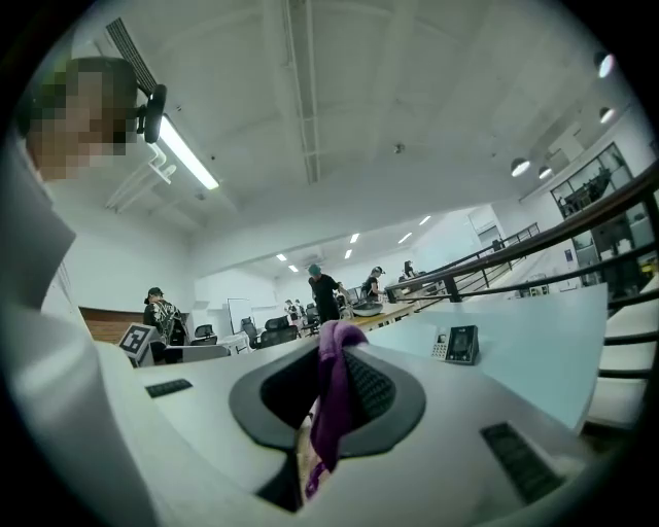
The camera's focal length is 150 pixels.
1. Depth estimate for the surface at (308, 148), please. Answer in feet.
7.3 feet.
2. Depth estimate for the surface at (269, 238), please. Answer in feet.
9.2 feet.
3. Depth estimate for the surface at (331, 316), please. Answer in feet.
7.7 feet.
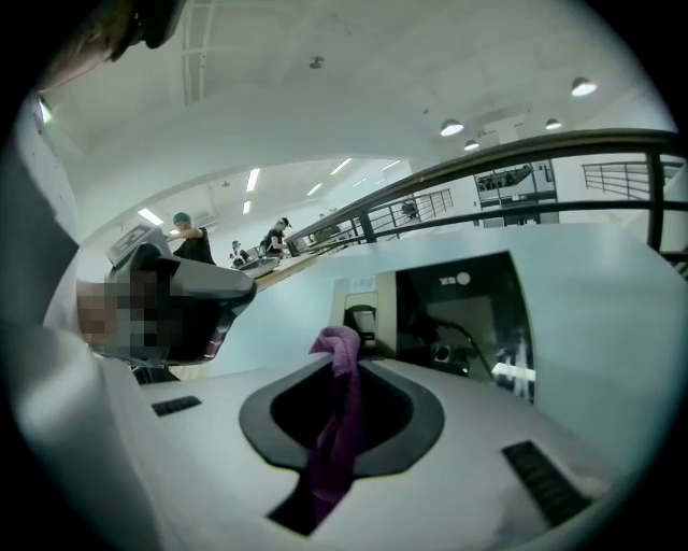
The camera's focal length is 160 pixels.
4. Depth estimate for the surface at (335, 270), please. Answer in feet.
2.1 feet.
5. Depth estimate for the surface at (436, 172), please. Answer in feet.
1.8 feet.
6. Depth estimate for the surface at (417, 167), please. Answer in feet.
14.7 feet.
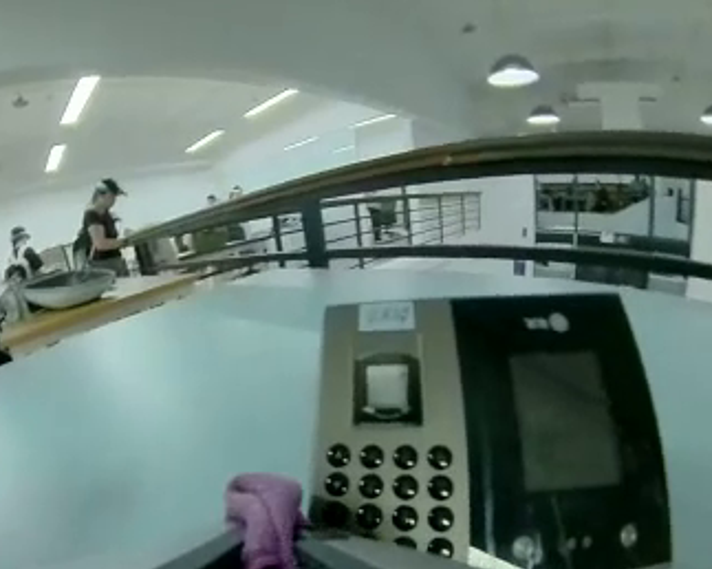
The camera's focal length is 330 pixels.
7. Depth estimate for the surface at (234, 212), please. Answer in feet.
4.2 feet.
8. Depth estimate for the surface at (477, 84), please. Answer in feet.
17.3 feet.
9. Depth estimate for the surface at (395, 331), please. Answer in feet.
0.5 feet.
